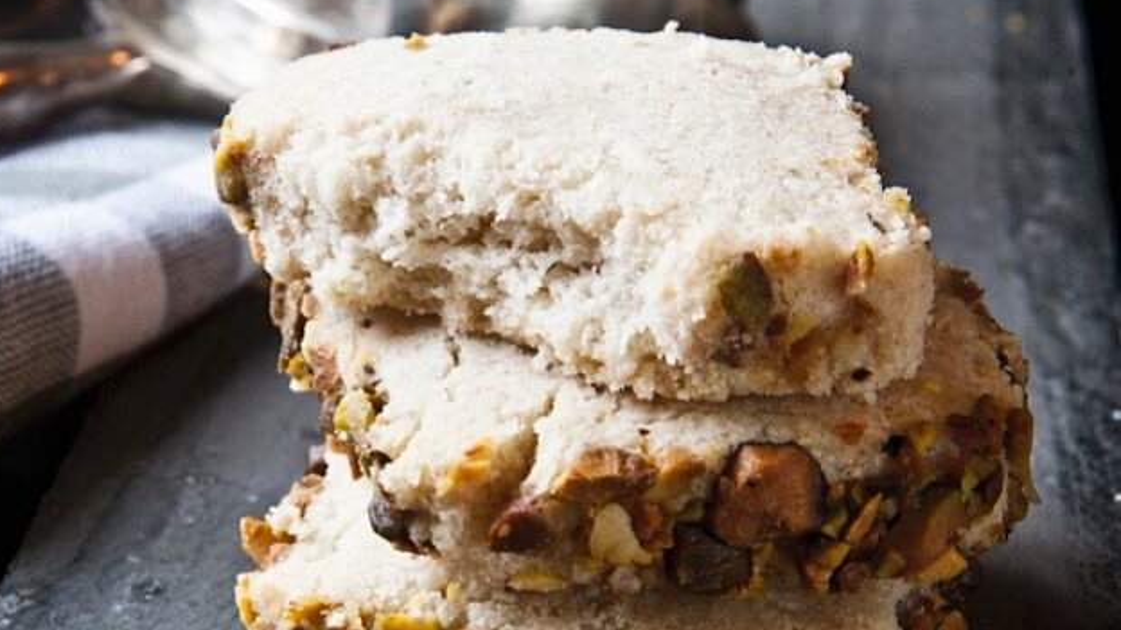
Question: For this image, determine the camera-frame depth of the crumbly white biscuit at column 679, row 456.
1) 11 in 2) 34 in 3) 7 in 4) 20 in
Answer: 1)

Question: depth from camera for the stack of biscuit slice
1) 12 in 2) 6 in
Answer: 1)

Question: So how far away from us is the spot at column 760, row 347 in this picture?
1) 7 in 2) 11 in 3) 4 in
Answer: 2)

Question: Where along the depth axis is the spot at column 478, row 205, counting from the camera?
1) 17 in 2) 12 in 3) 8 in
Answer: 2)

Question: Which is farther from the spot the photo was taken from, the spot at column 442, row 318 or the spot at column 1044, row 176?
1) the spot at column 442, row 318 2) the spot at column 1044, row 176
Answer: 2)

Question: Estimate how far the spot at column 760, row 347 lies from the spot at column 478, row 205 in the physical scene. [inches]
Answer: 1 in.

